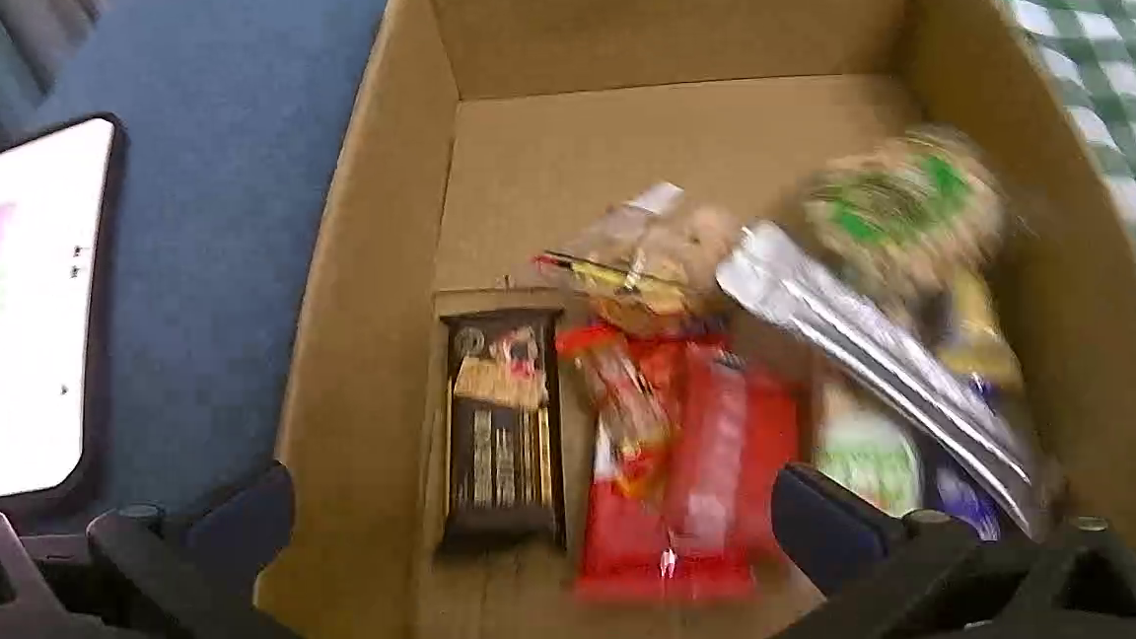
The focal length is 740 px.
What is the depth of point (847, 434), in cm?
24.7
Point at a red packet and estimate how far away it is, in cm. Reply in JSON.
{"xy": [686, 491], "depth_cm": 25.0}
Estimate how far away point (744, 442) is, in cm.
25.9
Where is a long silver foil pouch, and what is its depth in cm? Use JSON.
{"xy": [863, 352], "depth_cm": 25.2}
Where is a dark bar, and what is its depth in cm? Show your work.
Location: (504, 422)
Opposite edges: (447, 430), (559, 426)
Size in the image = sqrt((559 - 447)^2 + (430 - 426)^2) = 112 px
Actual size: about 4.5 cm
Distance = focal length * actual size / size in the image = 740 * 4.5 / 112 = 29.7 cm
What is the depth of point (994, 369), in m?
0.258
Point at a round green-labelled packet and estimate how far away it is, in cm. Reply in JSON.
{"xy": [902, 214], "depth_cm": 26.8}
